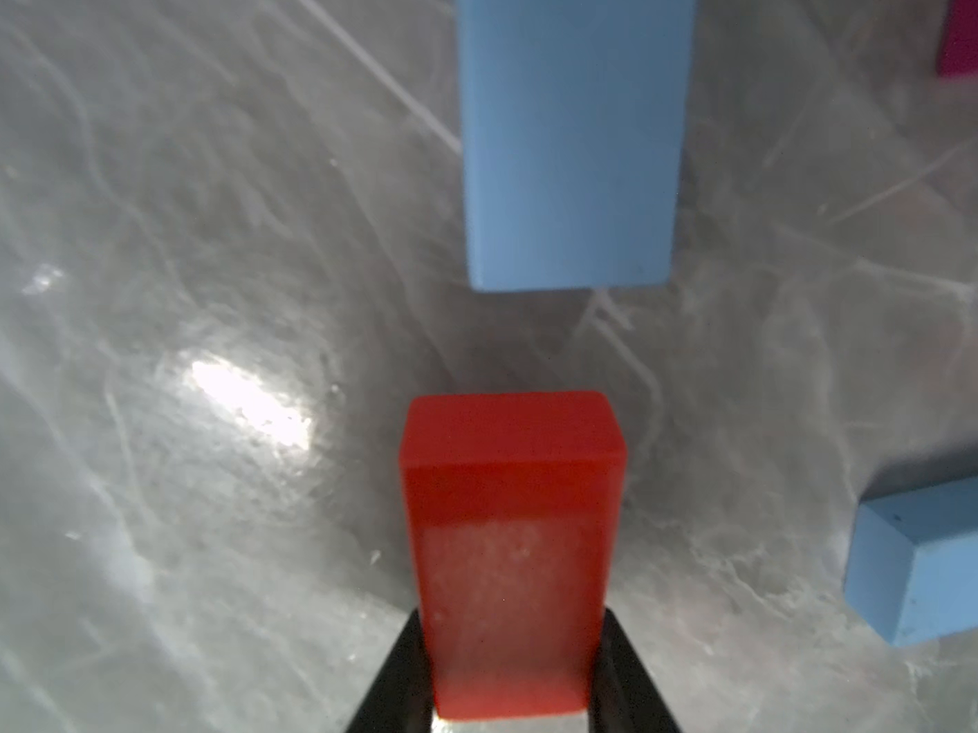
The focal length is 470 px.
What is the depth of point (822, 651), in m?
0.13
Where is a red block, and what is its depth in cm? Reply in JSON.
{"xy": [510, 463], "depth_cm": 6.2}
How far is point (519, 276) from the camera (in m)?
0.07
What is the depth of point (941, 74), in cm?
7.7
